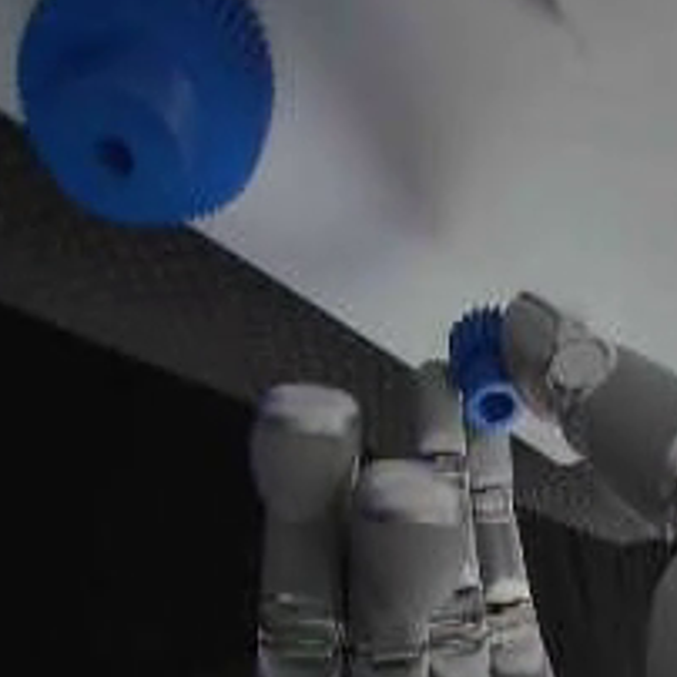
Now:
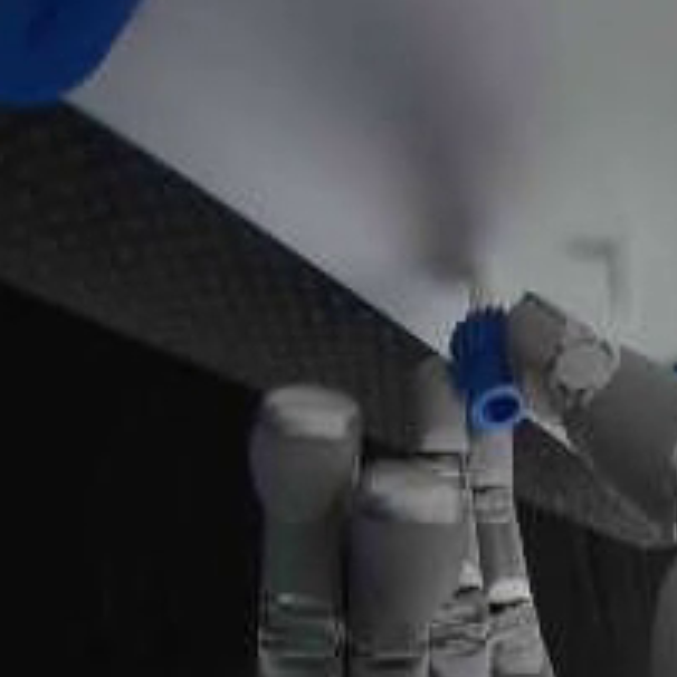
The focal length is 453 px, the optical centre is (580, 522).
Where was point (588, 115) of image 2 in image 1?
[554, 241]
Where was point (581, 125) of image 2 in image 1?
[550, 246]
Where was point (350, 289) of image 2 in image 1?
[381, 346]
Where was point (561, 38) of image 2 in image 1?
[536, 200]
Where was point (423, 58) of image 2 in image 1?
[447, 212]
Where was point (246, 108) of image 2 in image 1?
[320, 234]
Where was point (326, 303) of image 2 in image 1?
[361, 355]
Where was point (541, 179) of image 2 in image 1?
[524, 277]
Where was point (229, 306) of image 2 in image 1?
[281, 357]
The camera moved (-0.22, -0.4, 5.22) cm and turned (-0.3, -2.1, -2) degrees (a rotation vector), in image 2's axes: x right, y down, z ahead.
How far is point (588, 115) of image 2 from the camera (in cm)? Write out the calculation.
Same point in image 1: (554, 241)
Lens distortion: too large to triangulate
Depth by eye: about 8.0 cm
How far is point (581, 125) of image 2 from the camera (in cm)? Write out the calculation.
Same point in image 1: (550, 246)
Lens distortion: too large to triangulate
Depth by eye: about 8.2 cm
